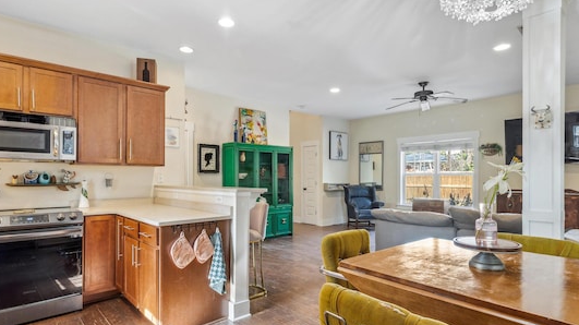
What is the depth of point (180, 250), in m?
2.498
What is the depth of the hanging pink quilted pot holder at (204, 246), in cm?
262.1
